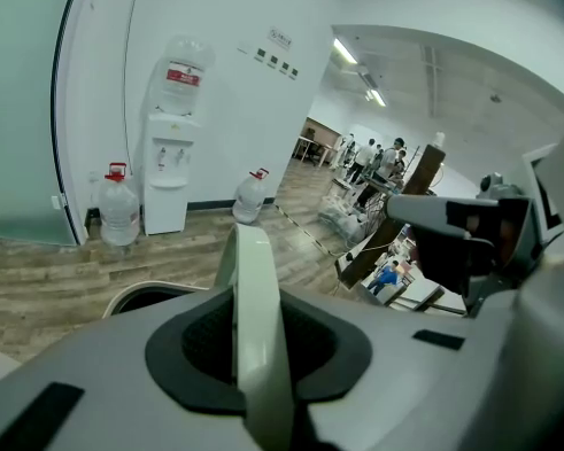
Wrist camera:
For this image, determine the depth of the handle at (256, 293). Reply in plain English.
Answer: I'd estimate 0.10 m.
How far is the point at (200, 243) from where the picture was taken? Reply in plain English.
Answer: That's 1.19 m.
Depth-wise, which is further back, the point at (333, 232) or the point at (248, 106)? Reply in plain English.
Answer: The point at (333, 232) is further.
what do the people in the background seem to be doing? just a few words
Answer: gathering around work tables
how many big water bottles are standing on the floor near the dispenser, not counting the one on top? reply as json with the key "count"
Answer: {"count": 2}
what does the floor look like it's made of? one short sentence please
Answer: it looks like wood or wood-style planks.
